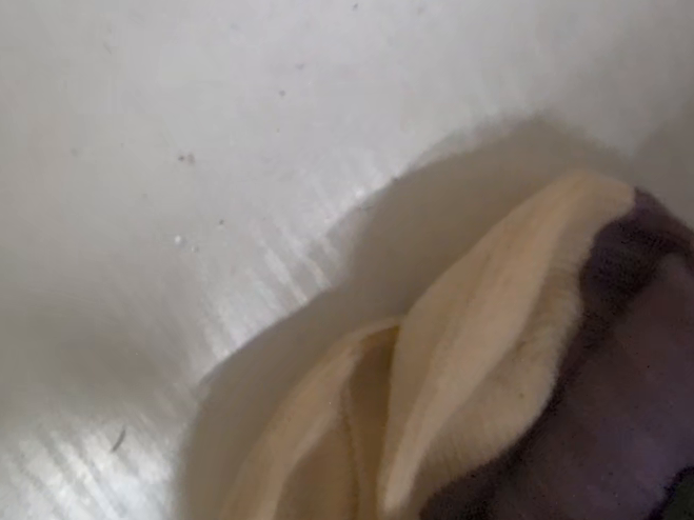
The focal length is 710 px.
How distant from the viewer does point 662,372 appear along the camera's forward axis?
13.8cm

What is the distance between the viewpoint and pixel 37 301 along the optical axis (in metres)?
0.109

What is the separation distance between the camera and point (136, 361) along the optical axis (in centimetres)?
11.9

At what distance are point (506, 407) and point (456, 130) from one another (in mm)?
46

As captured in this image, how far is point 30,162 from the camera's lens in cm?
10.2

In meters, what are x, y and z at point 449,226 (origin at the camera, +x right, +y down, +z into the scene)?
(0.017, -0.006, 0.138)

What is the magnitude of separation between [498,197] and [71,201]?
0.078 m

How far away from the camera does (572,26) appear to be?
5.39 inches

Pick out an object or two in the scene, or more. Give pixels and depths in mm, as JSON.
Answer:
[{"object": "purple sock", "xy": [574, 483], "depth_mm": 137}]

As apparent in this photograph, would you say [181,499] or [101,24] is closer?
[101,24]

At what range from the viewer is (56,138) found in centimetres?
10.3

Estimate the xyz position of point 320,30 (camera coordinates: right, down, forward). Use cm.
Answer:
(-0.5, -3.5, 11.7)

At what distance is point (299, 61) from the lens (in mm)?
117

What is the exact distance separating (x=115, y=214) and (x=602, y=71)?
91mm

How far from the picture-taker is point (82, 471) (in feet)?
0.395

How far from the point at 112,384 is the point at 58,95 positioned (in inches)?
1.89

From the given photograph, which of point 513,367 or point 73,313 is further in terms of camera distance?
point 513,367

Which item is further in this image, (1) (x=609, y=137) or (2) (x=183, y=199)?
(1) (x=609, y=137)
